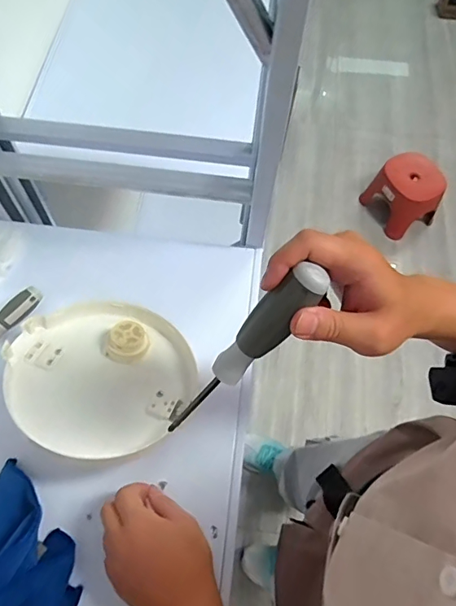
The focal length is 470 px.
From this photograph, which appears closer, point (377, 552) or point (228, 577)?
point (377, 552)

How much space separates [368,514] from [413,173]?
5.434 feet

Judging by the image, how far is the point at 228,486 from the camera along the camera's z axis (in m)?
0.534

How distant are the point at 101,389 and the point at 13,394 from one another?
3.60 inches

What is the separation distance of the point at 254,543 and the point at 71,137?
1161mm

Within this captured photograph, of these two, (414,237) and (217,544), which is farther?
(414,237)

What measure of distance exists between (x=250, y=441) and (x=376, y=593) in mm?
1191

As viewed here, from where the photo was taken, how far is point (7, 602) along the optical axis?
1.373 feet

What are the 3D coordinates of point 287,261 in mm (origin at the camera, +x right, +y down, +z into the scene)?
(38, -27, 305)

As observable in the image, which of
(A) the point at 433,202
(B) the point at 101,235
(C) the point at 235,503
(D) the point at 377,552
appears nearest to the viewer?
(D) the point at 377,552

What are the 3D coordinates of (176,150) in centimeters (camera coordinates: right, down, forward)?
(-6.8, -20.1, 61.3)

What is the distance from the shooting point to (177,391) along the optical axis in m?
0.533

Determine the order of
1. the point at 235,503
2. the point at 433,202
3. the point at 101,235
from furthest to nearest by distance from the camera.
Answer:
the point at 433,202
the point at 101,235
the point at 235,503

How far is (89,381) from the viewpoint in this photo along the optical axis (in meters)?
0.526

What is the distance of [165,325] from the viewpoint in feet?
1.923

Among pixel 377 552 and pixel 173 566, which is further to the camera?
pixel 173 566

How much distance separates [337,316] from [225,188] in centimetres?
32.7

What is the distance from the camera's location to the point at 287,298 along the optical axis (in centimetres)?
31.2

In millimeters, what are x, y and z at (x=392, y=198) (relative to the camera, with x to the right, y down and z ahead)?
(607, -386, 1745)

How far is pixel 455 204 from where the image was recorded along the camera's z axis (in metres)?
1.904

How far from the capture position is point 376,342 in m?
0.312

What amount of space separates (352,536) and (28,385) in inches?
14.09

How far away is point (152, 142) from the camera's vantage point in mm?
613
